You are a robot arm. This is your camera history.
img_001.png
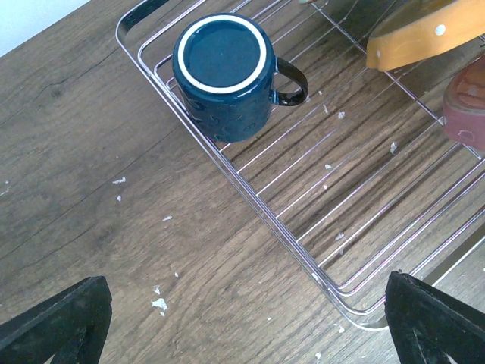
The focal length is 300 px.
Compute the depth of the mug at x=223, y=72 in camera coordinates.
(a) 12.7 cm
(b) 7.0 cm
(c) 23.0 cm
(c)
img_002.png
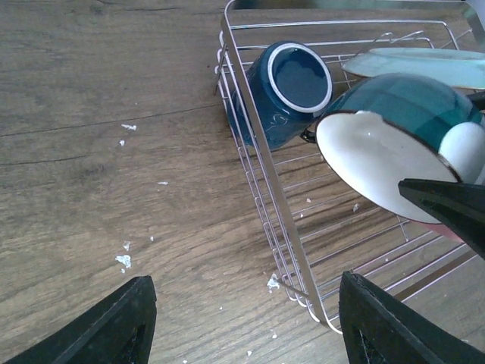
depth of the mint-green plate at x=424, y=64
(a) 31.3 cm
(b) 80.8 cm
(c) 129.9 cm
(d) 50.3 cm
(a)
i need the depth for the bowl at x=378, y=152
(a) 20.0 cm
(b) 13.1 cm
(a)
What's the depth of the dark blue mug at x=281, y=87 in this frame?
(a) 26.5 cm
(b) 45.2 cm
(a)
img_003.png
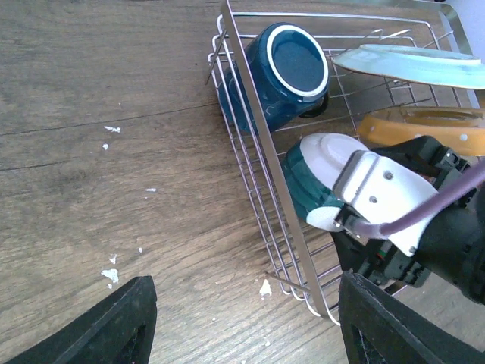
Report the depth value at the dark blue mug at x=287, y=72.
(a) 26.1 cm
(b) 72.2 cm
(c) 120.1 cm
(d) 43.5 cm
(a)
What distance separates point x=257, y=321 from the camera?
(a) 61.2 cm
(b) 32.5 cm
(b)
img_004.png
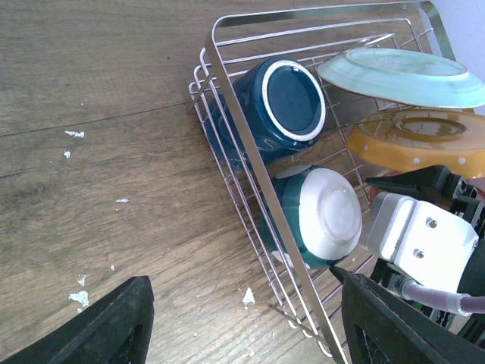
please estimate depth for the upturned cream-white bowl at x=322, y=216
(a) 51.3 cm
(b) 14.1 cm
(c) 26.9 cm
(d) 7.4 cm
(c)
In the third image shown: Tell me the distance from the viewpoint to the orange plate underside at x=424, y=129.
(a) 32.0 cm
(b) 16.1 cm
(a)
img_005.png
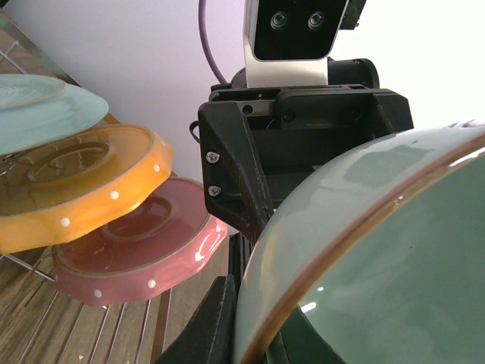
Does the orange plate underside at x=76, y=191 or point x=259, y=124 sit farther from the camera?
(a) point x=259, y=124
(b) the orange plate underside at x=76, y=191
(b)
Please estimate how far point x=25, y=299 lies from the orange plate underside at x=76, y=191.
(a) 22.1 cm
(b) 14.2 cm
(b)
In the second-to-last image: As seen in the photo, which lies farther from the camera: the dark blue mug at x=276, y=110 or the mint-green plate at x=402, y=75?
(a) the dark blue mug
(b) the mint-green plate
(b)
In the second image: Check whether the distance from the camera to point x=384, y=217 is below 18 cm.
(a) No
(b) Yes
(a)
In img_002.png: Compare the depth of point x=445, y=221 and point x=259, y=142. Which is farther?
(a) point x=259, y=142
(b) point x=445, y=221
(a)
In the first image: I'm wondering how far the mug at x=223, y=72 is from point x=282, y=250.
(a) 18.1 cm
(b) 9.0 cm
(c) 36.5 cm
(a)
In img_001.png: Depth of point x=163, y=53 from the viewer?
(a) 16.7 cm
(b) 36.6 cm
(b)
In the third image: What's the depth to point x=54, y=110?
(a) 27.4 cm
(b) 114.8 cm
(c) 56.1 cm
(a)
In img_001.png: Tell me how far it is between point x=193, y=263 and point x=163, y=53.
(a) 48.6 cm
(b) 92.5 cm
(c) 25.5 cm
(c)
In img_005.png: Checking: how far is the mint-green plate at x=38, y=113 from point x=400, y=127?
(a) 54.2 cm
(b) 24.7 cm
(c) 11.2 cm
(b)
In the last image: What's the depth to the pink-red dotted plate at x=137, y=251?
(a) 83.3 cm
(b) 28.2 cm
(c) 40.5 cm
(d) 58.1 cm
(b)
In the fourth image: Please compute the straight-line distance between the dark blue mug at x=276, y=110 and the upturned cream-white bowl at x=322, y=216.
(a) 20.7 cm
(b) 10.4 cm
(b)
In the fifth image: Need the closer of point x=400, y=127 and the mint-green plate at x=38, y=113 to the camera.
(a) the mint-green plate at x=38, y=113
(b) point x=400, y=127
(b)
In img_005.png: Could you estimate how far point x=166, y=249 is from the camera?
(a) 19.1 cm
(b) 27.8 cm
(b)
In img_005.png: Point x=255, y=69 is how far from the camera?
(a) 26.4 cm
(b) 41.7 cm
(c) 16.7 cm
(c)
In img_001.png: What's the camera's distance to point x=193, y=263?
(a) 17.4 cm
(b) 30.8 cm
(b)
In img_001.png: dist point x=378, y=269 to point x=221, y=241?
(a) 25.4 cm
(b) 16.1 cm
(b)
